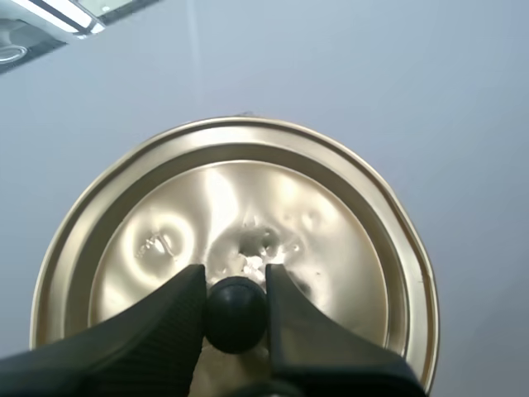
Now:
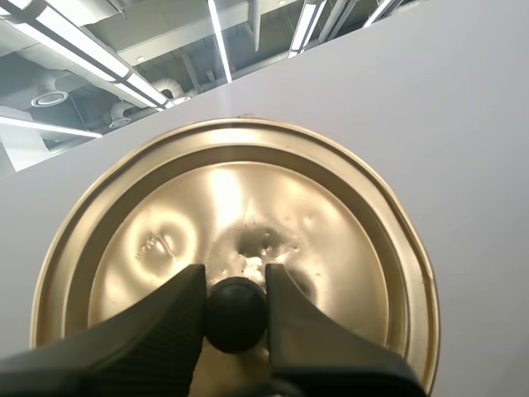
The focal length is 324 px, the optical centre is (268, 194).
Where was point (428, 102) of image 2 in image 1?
[427, 36]
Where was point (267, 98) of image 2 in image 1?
[239, 31]
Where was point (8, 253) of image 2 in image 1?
out of view
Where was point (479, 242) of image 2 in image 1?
[482, 194]
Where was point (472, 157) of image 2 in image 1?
[476, 98]
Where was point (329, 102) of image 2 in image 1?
[312, 35]
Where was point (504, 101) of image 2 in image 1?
[515, 33]
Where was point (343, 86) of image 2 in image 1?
[329, 17]
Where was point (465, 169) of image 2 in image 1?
[468, 113]
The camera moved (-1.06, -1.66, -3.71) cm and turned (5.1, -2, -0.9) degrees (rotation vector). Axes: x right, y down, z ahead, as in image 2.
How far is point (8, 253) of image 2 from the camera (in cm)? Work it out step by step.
In image 1: out of view, so can't triangulate
Depth ≈ 26.1 cm
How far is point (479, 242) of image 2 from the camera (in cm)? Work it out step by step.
In image 1: (482, 194)
Lens distortion: small
With the camera's turn undone = (482, 194) rotated by (-5.1, 2, 0.9) degrees = (499, 227)
Parallax in x = 499 - 479 = 20 px
Pixels from centre = 499 - 268 = 231 px
Depth = (focal length · move right - pixels from centre · move ahead) / parallax = (324 · (-1.06) - 231 · (-3.71)) / 20 = (-343.44 - (-857.01)) / 20 = 513.57 / 20 = 25.7 cm
